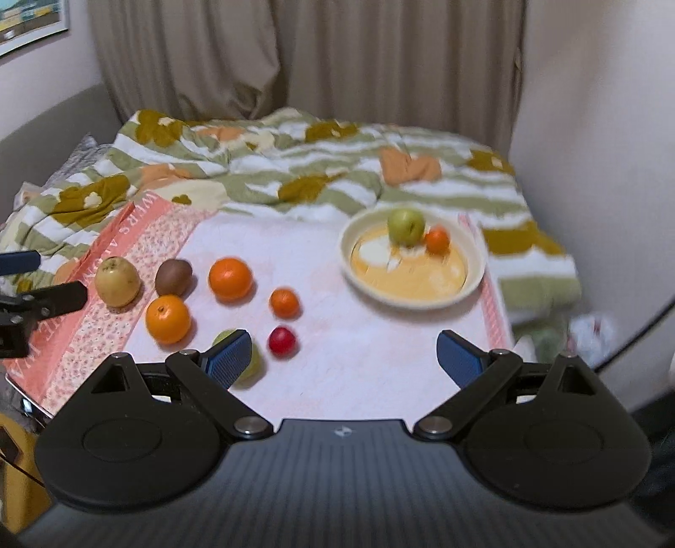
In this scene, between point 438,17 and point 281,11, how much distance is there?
27.34 inches

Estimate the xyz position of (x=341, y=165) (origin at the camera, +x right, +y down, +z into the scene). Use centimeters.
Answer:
(-0.1, -31.1, 101.4)

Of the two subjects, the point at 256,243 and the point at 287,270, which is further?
the point at 256,243

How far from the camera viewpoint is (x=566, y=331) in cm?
62.8

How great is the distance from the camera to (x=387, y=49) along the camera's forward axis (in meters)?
1.18

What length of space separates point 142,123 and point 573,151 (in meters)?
1.62

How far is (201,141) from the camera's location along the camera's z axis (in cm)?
107.6

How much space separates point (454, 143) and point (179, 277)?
1174 millimetres

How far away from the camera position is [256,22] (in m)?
1.04

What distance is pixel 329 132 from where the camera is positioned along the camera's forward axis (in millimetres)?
1246

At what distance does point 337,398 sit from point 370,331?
0.301 feet

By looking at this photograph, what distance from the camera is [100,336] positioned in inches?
13.05

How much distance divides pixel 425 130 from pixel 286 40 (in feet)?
2.52

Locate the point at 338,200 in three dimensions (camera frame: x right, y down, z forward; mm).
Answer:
(-6, -149, 802)

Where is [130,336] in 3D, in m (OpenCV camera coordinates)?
(-0.277, 0.102, 0.337)

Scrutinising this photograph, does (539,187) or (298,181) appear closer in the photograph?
(298,181)

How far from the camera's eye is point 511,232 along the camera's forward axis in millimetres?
635

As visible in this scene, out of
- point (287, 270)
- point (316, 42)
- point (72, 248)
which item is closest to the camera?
point (287, 270)

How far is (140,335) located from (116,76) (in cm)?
171.4

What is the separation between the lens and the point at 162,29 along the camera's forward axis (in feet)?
3.47

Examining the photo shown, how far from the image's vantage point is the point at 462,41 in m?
1.10

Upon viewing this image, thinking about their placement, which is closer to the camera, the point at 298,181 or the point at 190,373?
the point at 190,373

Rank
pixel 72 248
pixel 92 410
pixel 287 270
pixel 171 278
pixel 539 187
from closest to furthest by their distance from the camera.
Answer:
1. pixel 92 410
2. pixel 171 278
3. pixel 287 270
4. pixel 72 248
5. pixel 539 187
